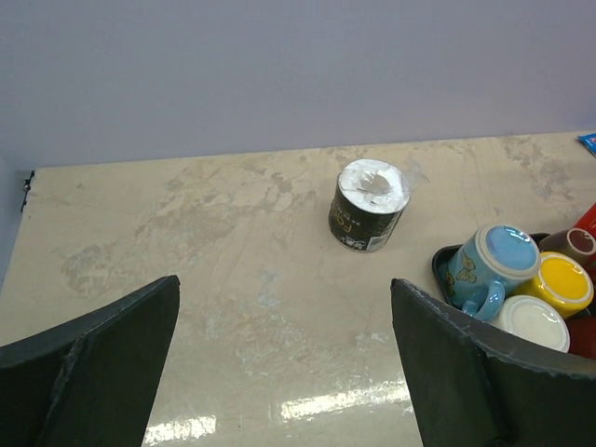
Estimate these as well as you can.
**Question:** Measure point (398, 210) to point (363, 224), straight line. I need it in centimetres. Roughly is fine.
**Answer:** 5 centimeters

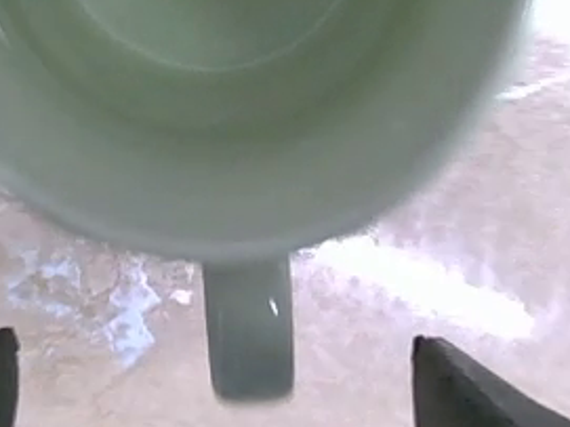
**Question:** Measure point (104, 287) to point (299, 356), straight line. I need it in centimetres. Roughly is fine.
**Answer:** 6 centimeters

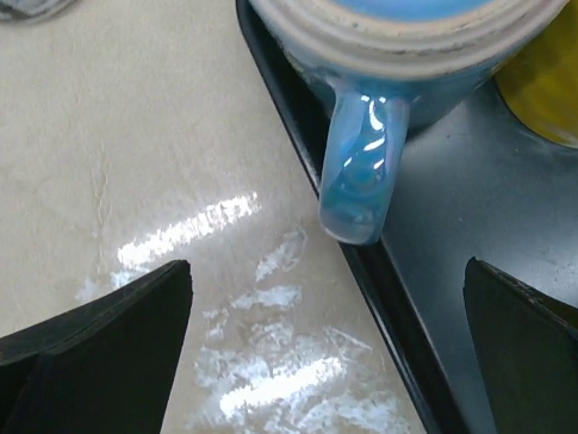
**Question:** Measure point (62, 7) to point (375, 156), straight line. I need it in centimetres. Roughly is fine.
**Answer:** 19 centimeters

